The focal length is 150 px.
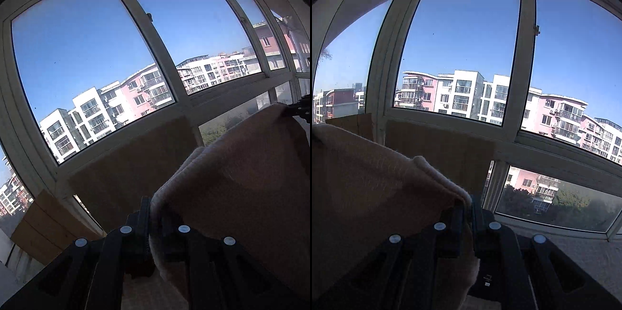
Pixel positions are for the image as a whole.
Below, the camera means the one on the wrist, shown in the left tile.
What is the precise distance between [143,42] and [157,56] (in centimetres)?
9.0

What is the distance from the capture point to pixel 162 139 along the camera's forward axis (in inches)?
20.06

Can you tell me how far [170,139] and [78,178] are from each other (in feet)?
1.18

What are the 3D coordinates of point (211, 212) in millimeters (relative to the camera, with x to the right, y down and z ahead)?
(50, 50, 115)

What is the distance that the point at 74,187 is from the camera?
0.47 metres

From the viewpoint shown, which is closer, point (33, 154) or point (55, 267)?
point (55, 267)

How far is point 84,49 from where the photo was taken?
0.41 m

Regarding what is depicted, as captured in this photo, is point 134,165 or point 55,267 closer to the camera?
point 55,267

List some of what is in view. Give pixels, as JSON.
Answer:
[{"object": "large window", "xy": [79, 79]}, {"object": "beige knitted garment", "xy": [247, 181]}]

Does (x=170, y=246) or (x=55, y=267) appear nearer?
(x=55, y=267)

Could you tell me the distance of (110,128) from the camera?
1.779 feet

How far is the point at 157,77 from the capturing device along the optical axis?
544 millimetres

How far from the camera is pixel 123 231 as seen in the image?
2.85 inches

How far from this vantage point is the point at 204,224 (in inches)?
4.47

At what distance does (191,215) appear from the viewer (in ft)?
0.37

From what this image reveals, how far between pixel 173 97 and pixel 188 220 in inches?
21.95

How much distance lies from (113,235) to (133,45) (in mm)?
636

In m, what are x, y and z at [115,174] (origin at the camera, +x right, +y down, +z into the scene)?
(-0.137, 0.068, 0.494)
